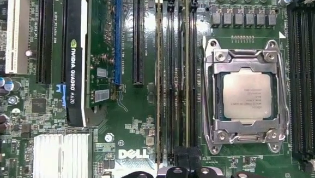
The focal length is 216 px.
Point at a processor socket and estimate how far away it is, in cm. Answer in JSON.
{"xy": [243, 98], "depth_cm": 19.0}
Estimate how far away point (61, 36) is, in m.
0.190
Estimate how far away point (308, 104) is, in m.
0.198
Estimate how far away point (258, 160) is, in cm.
19.4
